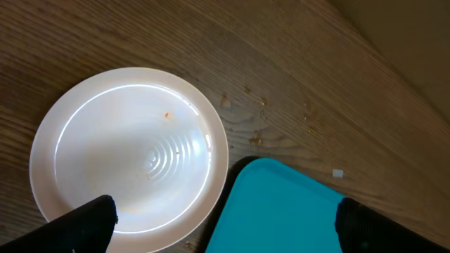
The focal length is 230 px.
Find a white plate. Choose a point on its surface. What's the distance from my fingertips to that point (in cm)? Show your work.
Where the fingertips would meet: at (223, 208), depth ≈ 9.5 cm
White plate: at (130, 145), depth ≈ 24.1 cm
Ahead = object depth - fingertip depth = 24.1 - 9.5 = 14.6 cm
Right of the fingertips ≈ -10.0 cm
Down from the fingertips ≈ -1.5 cm
Straight-line distance = √(ahead² + right² + down²) = √(14.6² + (-10.0)² + (-1.5)²) = 17.8 cm
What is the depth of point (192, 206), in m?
0.26
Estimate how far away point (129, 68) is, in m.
0.22
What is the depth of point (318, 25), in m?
0.38
